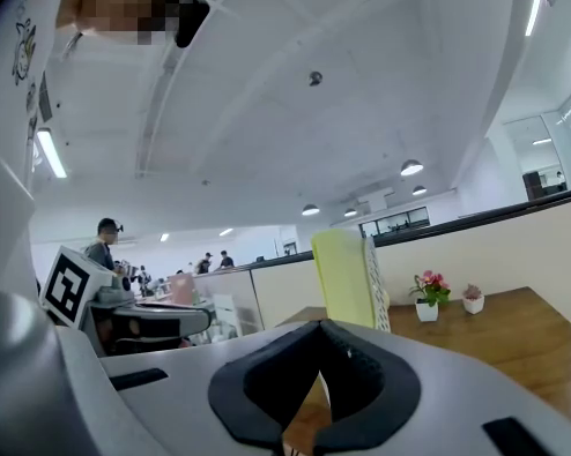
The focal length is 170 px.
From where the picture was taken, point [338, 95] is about 2.48 m away.
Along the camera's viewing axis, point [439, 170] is 3.86 m out.
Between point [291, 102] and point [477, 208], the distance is 4.64 m.
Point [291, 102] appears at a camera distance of 2.64 m.
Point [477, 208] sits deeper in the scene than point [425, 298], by 2.14 m.
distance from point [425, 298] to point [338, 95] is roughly 3.26 m
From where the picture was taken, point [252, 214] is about 5.74 m away.
